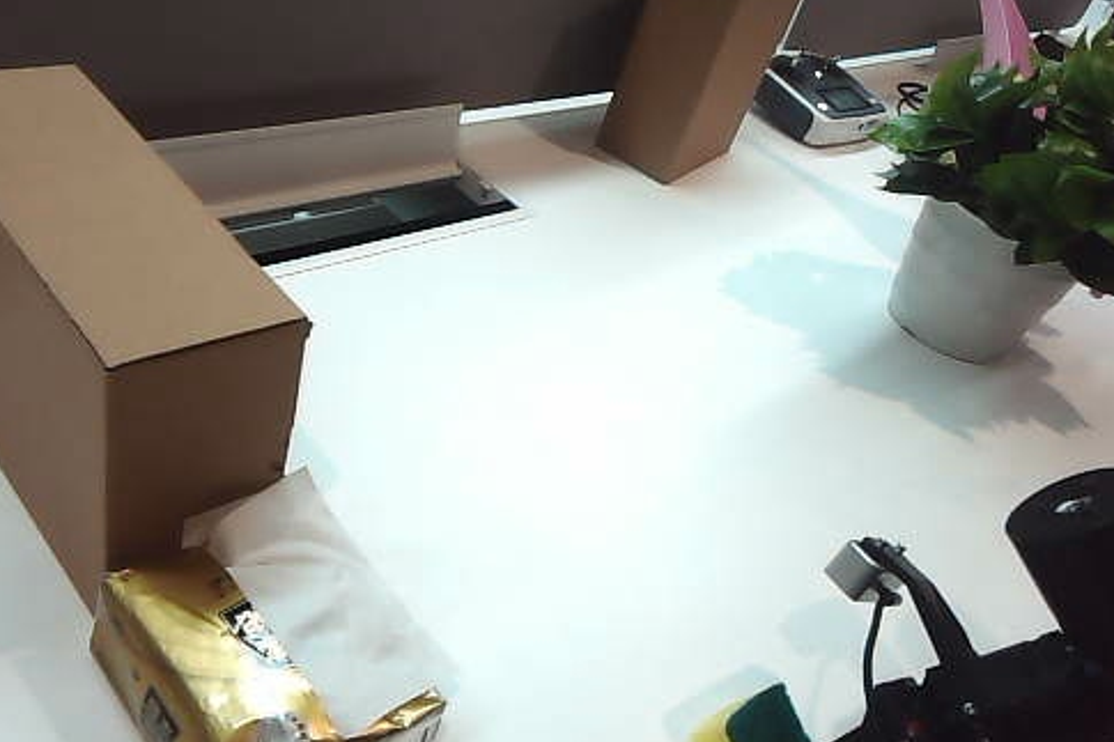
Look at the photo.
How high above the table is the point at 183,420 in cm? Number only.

13.3

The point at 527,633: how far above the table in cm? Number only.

0.0

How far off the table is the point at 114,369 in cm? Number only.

17.1

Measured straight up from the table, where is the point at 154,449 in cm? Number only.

12.1

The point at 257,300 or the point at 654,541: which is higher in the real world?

point at 257,300

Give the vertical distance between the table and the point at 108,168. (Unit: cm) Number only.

17.5

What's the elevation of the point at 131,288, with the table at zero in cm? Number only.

17.4

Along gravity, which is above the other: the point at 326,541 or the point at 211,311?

point at 211,311

